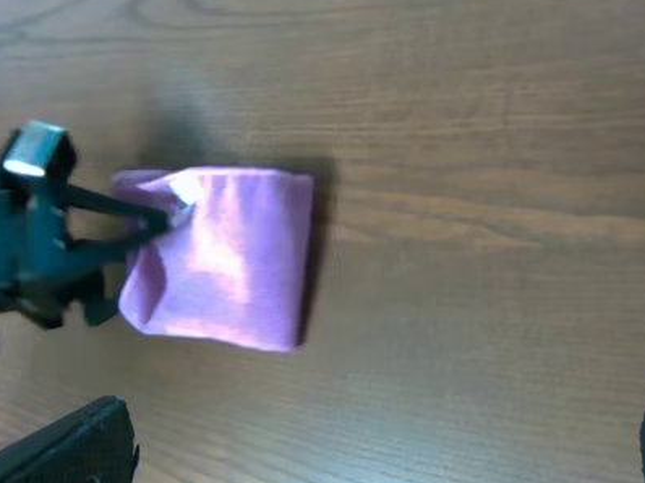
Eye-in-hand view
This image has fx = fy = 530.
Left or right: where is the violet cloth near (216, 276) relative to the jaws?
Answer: Left
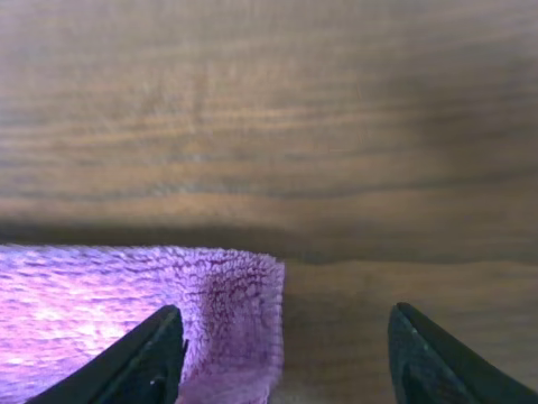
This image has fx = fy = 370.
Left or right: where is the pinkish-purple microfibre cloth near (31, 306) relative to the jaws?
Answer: Left
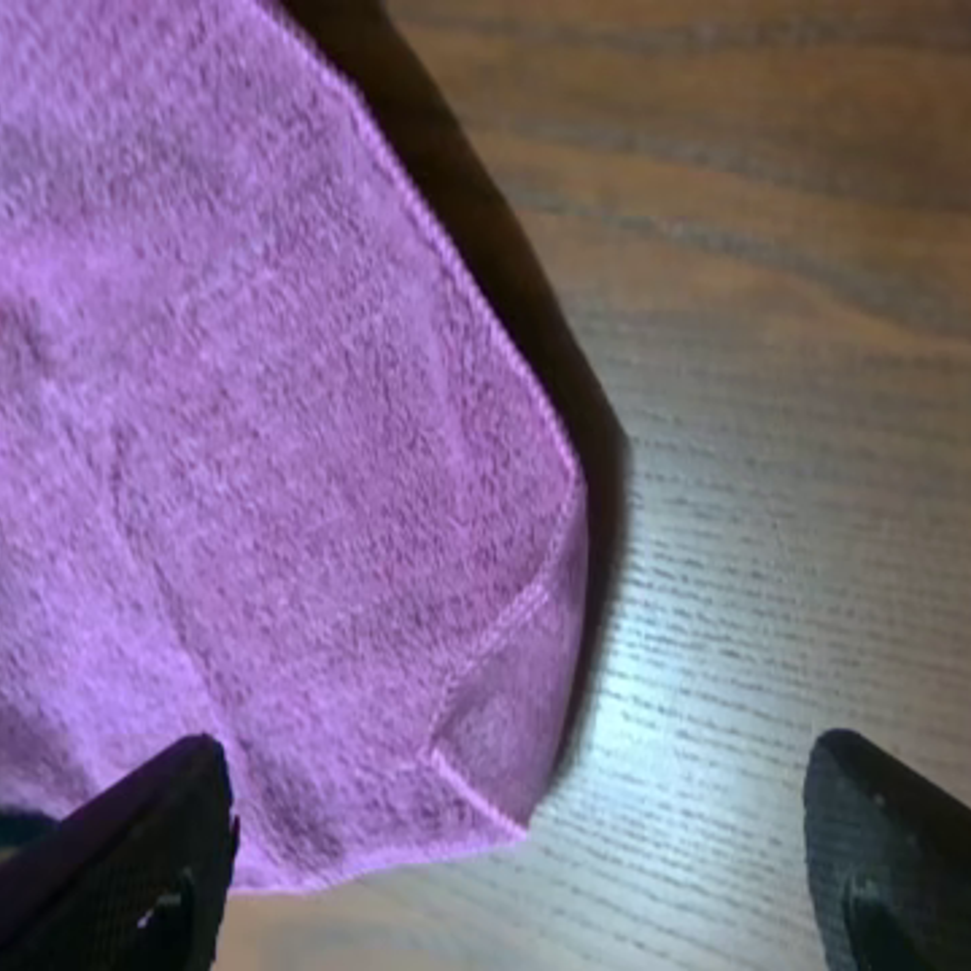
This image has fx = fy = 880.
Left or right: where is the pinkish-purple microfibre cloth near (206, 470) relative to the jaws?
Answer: Left
